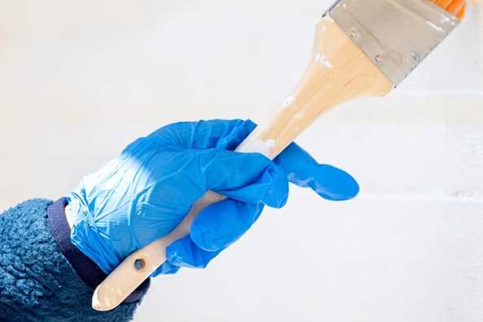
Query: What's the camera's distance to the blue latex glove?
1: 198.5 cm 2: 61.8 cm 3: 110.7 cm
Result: 2: 61.8 cm
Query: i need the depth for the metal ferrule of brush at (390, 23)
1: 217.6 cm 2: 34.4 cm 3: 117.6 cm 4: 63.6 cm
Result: 4: 63.6 cm
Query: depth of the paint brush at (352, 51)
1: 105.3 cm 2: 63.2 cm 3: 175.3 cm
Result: 2: 63.2 cm
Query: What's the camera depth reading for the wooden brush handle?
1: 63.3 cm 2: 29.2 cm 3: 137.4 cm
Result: 1: 63.3 cm
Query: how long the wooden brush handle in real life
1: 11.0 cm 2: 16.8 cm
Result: 2: 16.8 cm
